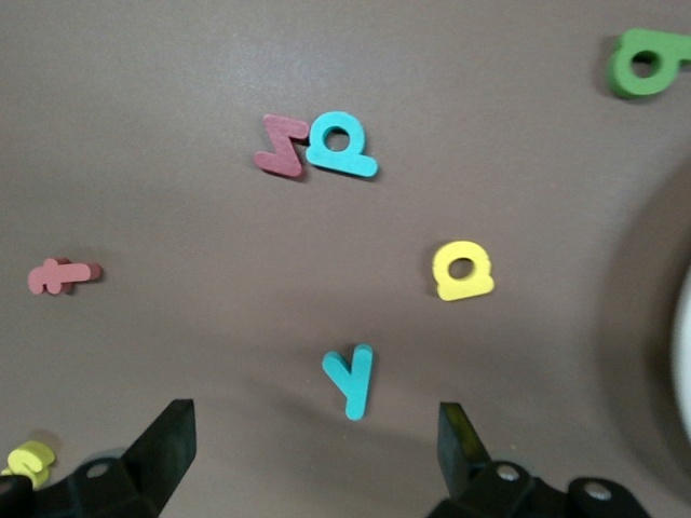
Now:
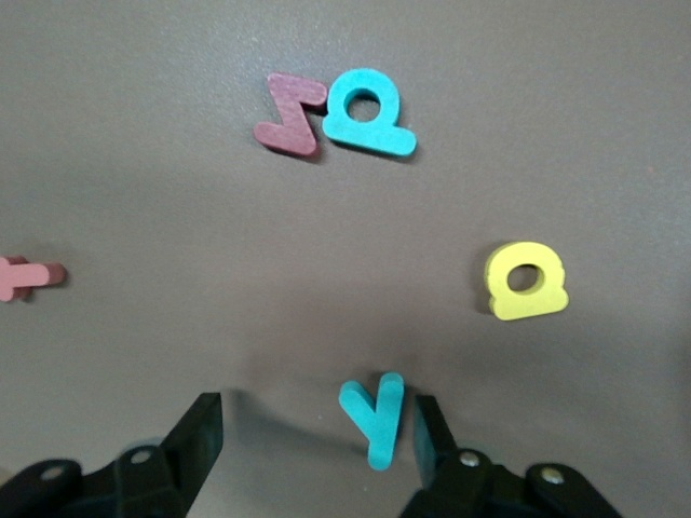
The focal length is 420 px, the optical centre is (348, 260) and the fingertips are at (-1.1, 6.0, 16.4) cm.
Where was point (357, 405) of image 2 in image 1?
[337, 370]
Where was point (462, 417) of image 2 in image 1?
[419, 377]
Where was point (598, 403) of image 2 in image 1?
[520, 363]
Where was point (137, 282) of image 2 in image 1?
[160, 277]
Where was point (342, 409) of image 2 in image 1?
[325, 373]
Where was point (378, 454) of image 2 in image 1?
[354, 407]
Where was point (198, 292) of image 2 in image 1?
[209, 284]
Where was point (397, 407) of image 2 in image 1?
[368, 369]
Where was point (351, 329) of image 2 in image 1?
[331, 311]
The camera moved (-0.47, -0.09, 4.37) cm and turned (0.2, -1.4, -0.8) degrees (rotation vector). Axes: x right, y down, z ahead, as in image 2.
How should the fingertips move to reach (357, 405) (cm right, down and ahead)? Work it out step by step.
Match in image 1: (337, 370)
Lens distortion: small
Without the rotation = (337, 370) rotated by (-0.2, 1.4, 0.8) degrees = (346, 371)
Disparity in y = 371 - 405 = -34 px
Pixels from centre = 371 - 260 = 111 px
Depth = (focal length · move down - pixels from centre · move ahead) / disparity = (420 · (-0.09) - 111 · 4.37) / (-34) = (-37.8 - 485.07) / (-34) = -522.87 / (-34) = 15.4 cm
Right of the camera = (x - centre x) · depth / focal length = (357 - 348) · 15.4 / 420 = 0.3 cm
Down from the camera = (y - centre y) · depth / focal length = (405 - 260) · 15.4 / 420 = 5.3 cm
Offset = (right, down, depth) - fingertips = (0.3, 5.3, 15.4) - (-1.1, 6.0, 16.4) = (1.4, -0.7, -1.0) cm
Between the fingers? yes
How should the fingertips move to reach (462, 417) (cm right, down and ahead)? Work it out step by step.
Match in image 1: (419, 377)
Lens distortion: small
Without the rotation = (419, 377) rotated by (-0.2, 1.4, 0.8) degrees = (428, 380)
Disparity in y = 380 - 417 = -37 px
Pixels from centre = 380 - 260 = 120 px
Depth = (focal length · move down - pixels from centre · move ahead) / disparity = (420 · (-0.09) - 120 · 4.37) / (-37) = (-37.8 - 524.4) / (-37) = -562.2 / (-37) = 15.2 cm
Right of the camera = (x - centre x) · depth / focal length = (462 - 348) · 15.2 / 420 = 4.1 cm
Down from the camera = (y - centre y) · depth / focal length = (417 - 260) · 15.2 / 420 = 5.7 cm
Offset = (right, down, depth) - fingertips = (4.1, 5.7, 15.2) - (-1.1, 6.0, 16.4) = (5.2, -0.3, -1.2) cm
Between the fingers? no
